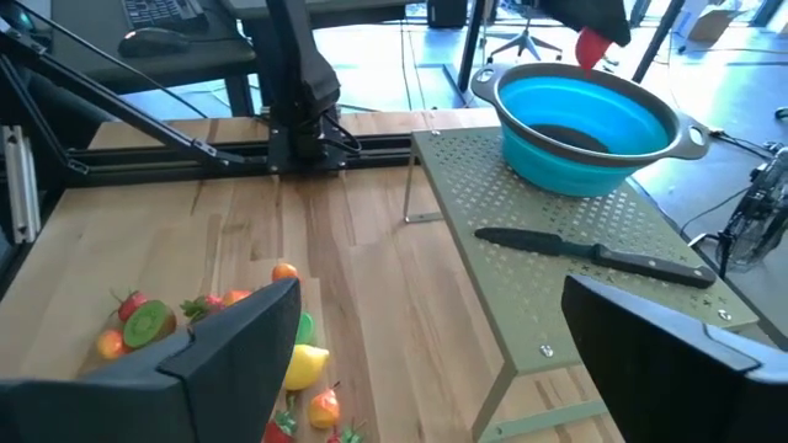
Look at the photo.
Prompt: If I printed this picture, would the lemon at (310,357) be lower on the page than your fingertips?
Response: yep

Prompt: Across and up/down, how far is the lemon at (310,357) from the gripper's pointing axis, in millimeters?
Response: 104 millimeters to the left, then 217 millimeters down

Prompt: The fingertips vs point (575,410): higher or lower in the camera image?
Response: higher

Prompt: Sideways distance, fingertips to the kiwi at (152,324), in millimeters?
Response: 275 millimeters to the left

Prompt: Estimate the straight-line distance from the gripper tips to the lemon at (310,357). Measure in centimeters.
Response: approximately 33.5 centimeters

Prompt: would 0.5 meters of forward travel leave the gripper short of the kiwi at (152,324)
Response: nope

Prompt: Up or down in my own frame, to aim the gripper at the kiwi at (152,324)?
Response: down

